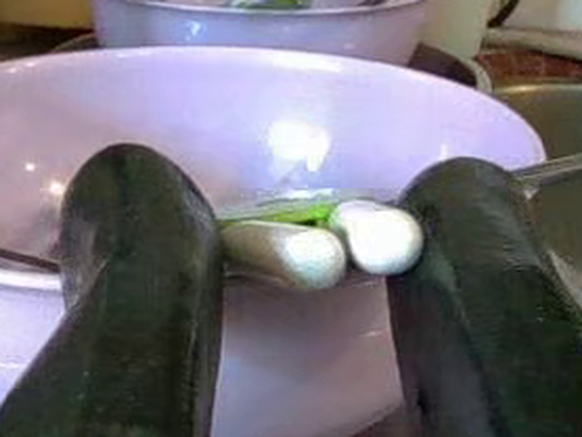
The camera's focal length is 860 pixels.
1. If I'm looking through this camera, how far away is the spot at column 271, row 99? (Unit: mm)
235mm
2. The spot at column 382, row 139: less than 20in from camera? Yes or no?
Yes
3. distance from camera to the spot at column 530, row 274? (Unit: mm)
75mm
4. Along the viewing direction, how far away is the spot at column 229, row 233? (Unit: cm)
10.4cm
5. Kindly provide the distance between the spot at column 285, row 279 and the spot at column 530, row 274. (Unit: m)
0.028m
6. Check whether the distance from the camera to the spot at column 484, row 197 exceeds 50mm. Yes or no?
Yes
